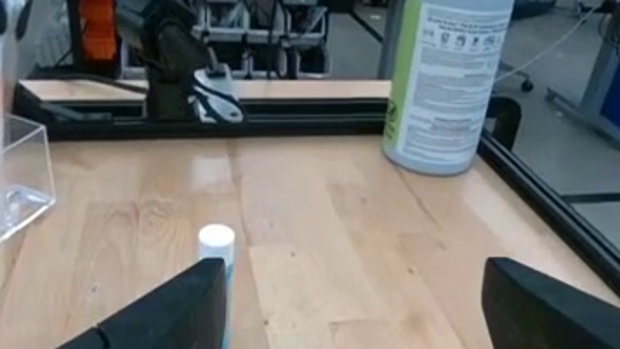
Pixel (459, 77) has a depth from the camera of 57 cm.
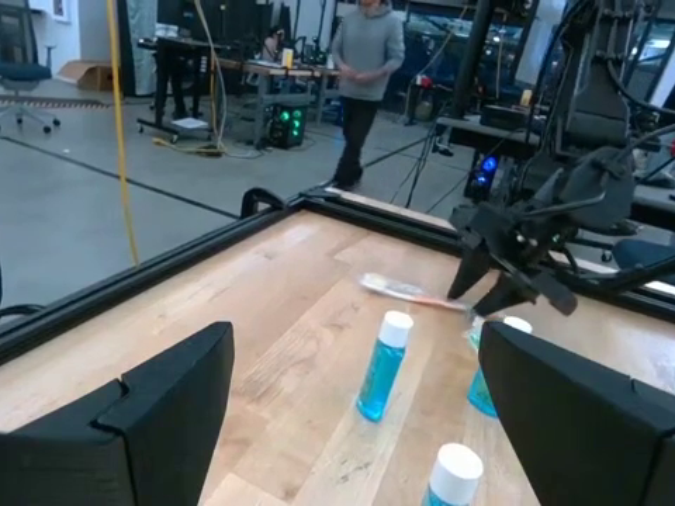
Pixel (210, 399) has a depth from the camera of 9 cm.
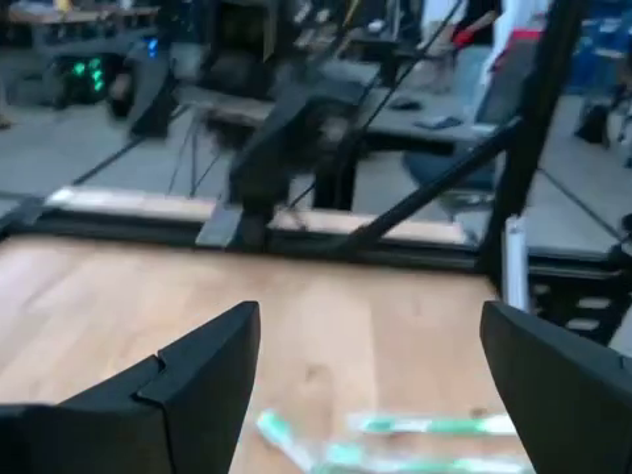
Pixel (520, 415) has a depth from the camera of 9 cm.
